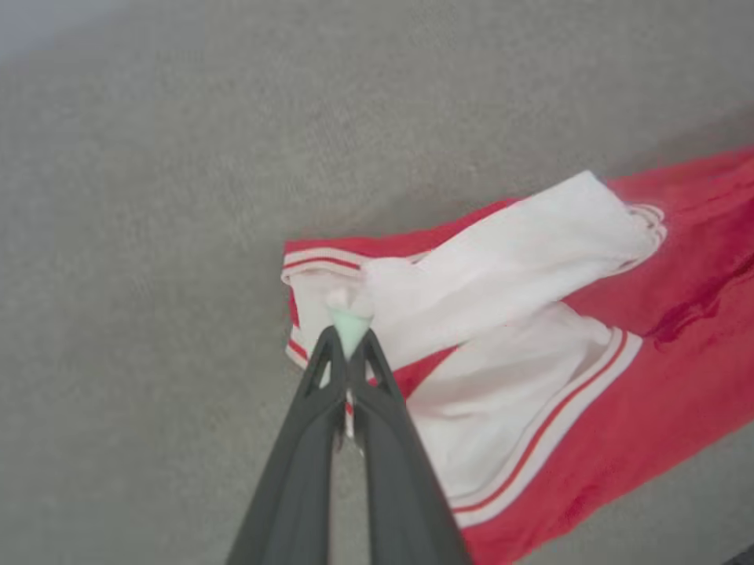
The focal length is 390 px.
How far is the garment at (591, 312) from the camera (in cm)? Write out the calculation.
True size ≈ 18.5 cm
Endpoints: (564, 196), (633, 487)
Size in pixels = sqrt((633 - 564)^2 + (487 - 196)^2) = 299 px
Distance from the camera = focal length * true size / size in pixels = 390 * 18.5 / 299 = 24.1 cm
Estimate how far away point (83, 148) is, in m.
0.268
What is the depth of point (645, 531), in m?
0.228
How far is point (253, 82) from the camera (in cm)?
27.4
